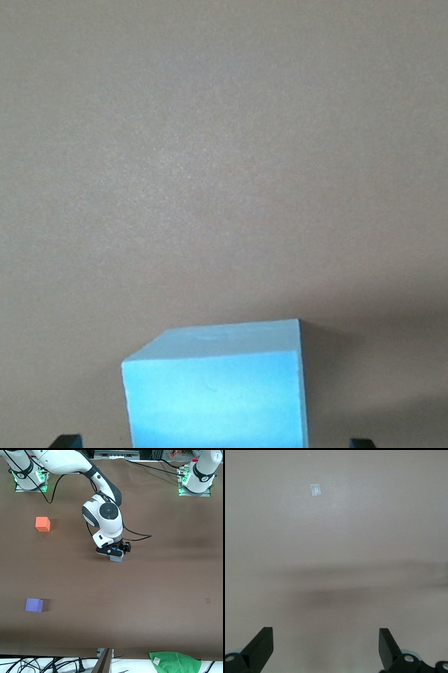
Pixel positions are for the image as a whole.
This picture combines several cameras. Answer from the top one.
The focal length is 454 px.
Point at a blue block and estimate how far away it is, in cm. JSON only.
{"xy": [217, 421], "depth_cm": 14.6}
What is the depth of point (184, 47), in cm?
20.3
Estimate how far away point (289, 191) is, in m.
0.203
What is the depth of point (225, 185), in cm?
20.6
